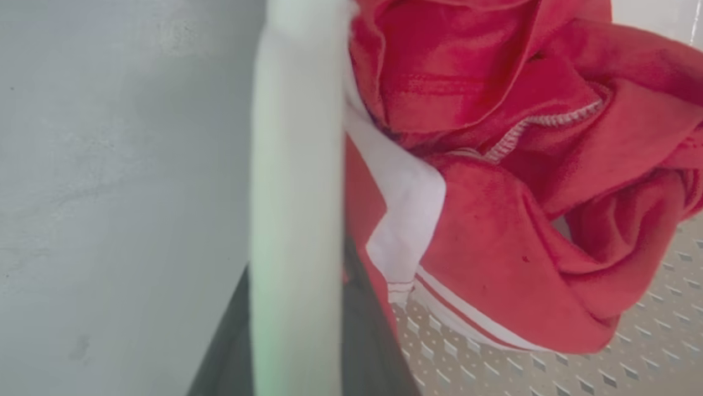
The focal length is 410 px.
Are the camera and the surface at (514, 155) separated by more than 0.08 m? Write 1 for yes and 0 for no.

1

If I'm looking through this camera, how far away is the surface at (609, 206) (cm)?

Estimated at 17.7 cm.

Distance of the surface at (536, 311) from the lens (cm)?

Roughly 16.7 cm from the viewpoint.

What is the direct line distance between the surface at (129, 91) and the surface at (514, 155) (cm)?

About 19.4 cm, straight-line.

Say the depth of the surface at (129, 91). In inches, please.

Roughly 8.3 in.

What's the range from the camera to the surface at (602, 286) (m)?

I'd estimate 0.170 m.

